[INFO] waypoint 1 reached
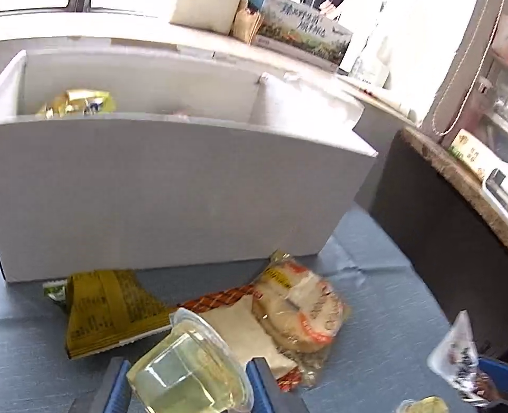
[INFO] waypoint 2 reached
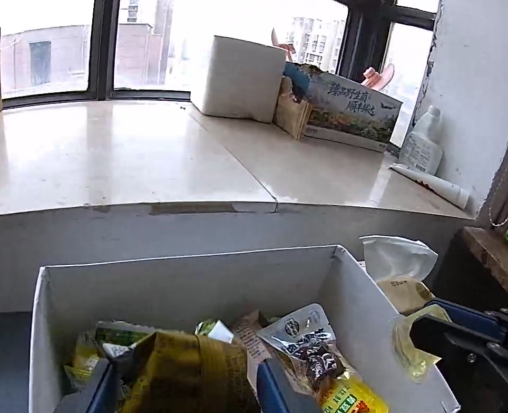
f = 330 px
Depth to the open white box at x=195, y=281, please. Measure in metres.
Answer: 0.272
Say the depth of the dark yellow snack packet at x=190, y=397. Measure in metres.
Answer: 0.089
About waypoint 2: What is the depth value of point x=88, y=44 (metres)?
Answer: 0.654
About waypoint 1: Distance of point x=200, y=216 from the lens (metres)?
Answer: 0.221
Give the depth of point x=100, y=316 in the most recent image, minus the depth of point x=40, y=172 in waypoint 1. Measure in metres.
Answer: 0.100
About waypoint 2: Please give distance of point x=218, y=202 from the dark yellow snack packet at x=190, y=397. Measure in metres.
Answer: 0.258
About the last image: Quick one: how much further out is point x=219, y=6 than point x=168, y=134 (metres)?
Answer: 0.241
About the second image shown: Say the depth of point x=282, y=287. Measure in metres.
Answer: 0.321
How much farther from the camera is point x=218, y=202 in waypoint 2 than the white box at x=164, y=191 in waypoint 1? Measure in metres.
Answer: 0.146
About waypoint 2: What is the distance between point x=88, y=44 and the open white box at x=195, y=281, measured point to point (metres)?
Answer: 0.700
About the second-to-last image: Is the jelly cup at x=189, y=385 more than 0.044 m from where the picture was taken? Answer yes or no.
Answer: yes
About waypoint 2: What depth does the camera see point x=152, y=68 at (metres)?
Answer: 0.768
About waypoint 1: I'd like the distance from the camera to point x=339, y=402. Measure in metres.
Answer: 0.197
